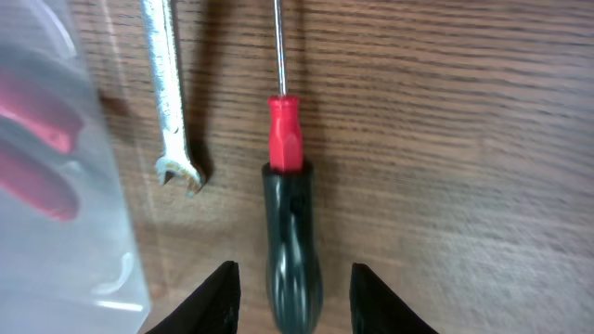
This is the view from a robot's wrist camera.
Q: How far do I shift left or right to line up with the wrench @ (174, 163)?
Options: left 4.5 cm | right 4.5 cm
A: left 4.5 cm
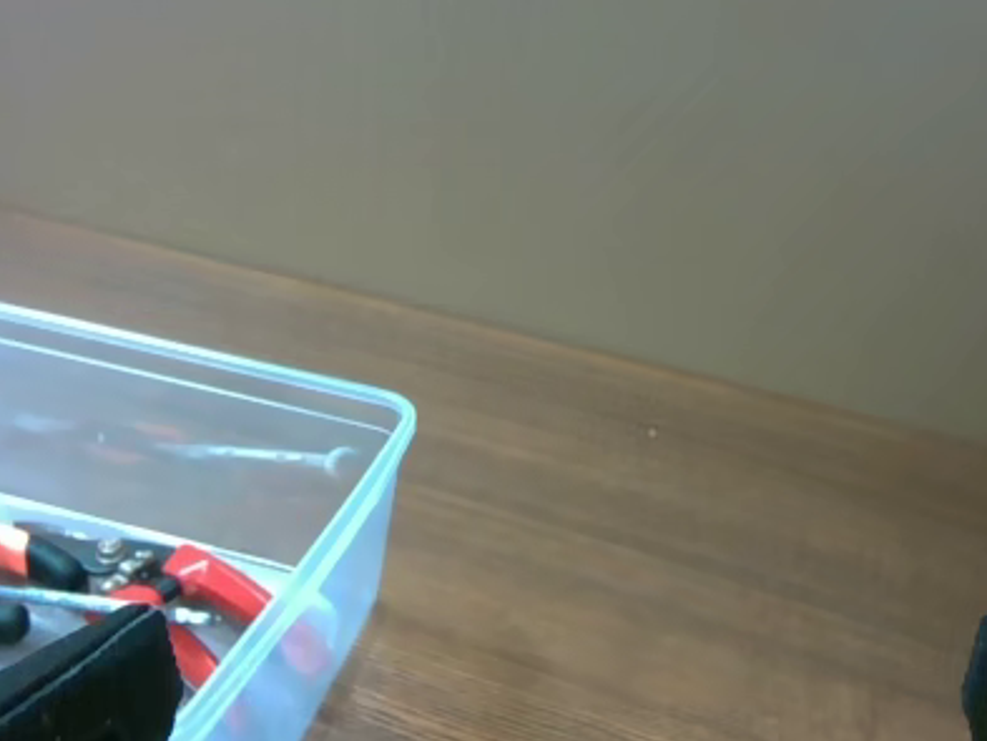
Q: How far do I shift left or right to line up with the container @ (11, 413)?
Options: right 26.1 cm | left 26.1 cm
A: left 26.1 cm
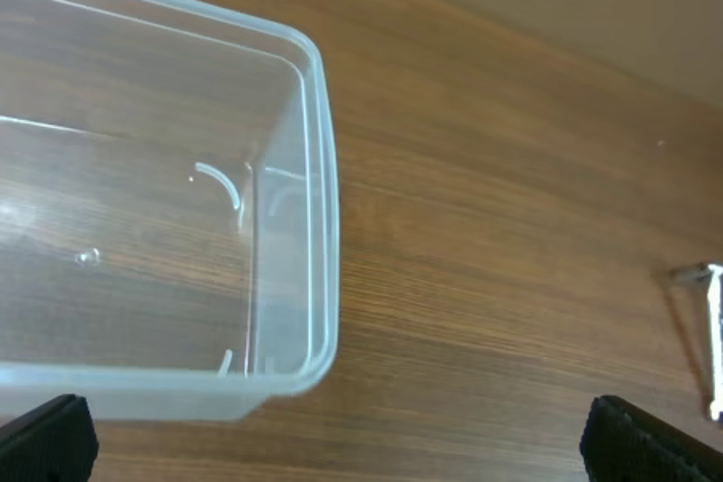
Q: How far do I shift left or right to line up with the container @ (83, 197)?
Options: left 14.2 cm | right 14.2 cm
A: left 14.2 cm
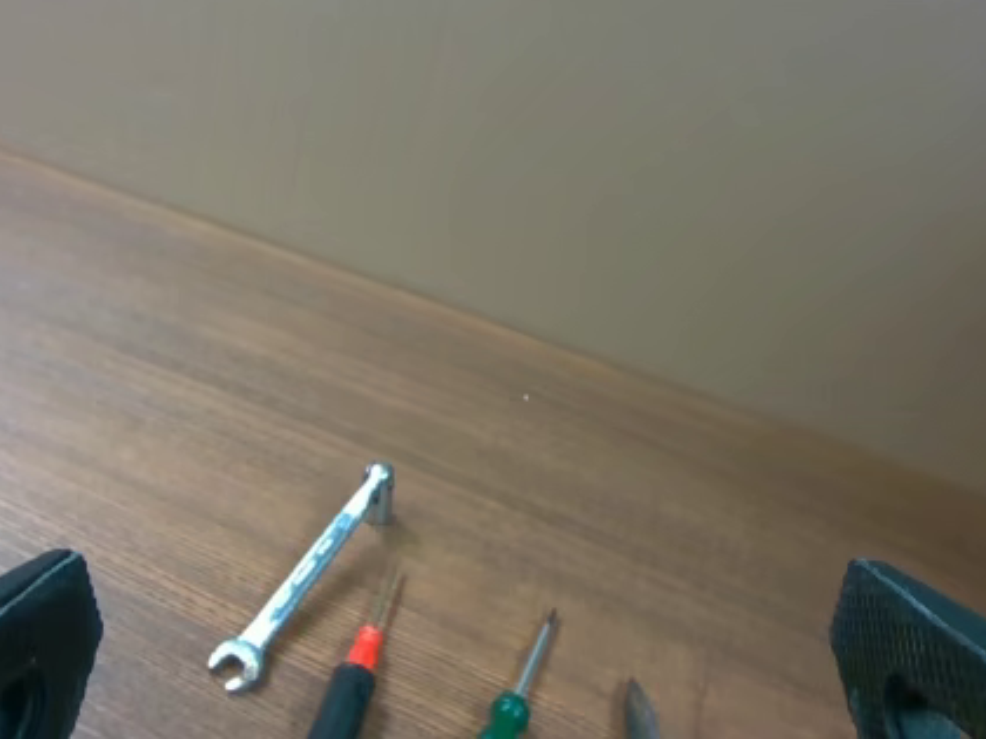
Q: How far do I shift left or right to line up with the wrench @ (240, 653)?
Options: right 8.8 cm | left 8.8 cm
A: left 8.8 cm
